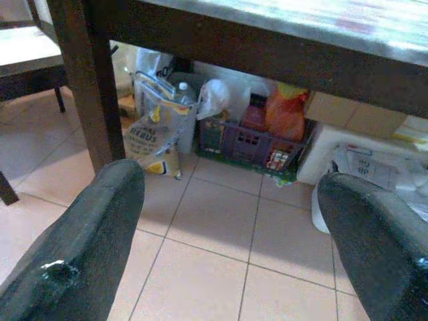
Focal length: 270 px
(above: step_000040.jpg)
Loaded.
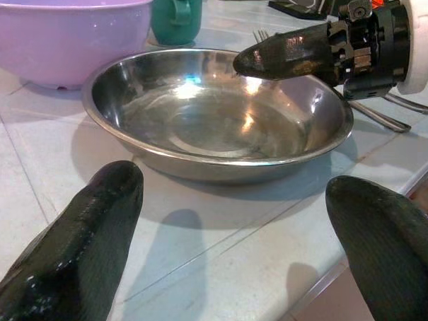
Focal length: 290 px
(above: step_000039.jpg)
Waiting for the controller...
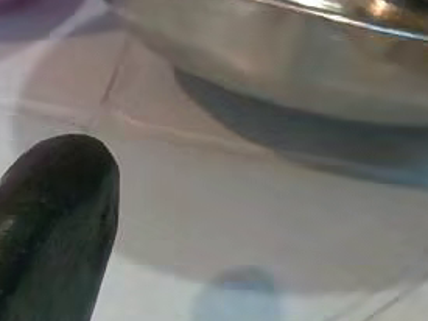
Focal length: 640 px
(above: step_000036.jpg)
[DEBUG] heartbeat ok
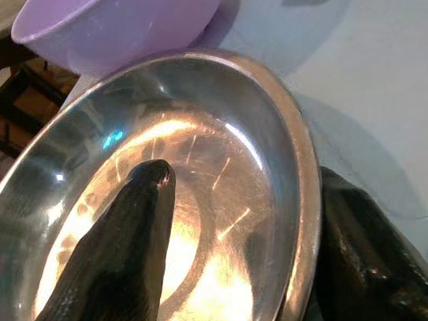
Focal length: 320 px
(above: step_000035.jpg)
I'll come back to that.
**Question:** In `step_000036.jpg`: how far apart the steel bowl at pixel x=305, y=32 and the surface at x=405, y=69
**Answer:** 2.5 centimetres

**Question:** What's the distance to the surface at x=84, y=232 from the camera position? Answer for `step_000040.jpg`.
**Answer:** 6.1 centimetres

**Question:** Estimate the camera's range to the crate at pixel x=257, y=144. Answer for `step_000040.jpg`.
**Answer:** 105.6 centimetres

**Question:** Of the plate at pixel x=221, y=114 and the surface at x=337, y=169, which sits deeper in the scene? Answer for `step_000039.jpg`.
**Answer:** the plate at pixel x=221, y=114

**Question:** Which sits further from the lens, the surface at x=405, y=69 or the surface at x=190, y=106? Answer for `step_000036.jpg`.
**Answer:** the surface at x=190, y=106

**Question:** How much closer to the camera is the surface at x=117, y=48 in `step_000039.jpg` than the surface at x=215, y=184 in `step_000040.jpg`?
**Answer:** 83.7 centimetres

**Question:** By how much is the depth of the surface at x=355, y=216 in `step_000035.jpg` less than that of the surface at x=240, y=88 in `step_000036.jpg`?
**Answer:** 9.8 centimetres

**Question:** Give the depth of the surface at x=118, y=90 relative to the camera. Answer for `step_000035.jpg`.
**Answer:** 16.6 centimetres

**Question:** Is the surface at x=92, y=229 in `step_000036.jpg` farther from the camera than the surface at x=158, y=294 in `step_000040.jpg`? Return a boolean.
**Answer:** false

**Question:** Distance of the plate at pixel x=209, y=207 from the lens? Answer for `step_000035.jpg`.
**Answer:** 13.4 centimetres

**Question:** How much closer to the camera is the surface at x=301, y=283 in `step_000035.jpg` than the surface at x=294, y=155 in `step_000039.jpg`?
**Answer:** 6.7 centimetres

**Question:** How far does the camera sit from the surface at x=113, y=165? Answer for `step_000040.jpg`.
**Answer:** 8.8 centimetres

